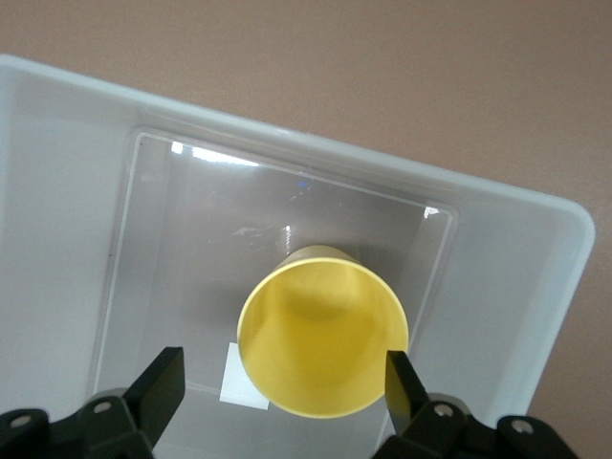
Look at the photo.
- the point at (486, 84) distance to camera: 23.1 cm
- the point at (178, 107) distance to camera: 14.0 cm
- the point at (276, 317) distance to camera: 23.4 cm
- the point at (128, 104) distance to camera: 16.6 cm
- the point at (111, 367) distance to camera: 26.4 cm
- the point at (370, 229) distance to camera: 24.6 cm
